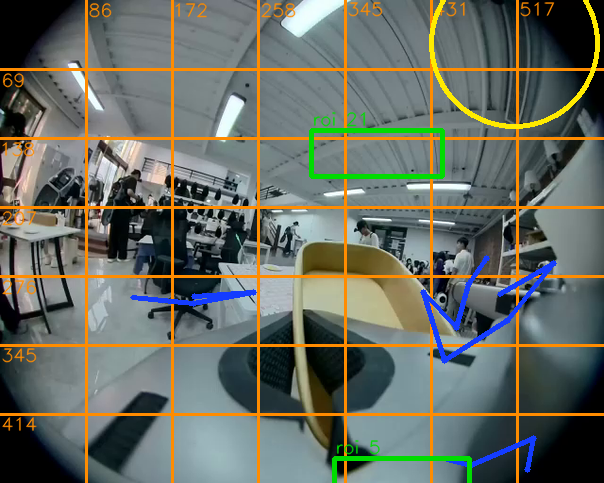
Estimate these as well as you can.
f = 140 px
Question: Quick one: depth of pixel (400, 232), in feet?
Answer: 17.1

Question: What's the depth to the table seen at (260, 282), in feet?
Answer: 2.4

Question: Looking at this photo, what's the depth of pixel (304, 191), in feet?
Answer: 16.5

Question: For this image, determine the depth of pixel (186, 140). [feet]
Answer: 8.2

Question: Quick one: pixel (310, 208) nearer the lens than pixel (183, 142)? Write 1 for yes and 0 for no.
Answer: 0

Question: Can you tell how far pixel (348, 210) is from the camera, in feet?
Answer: 16.9

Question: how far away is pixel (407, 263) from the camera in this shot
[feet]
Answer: 11.7

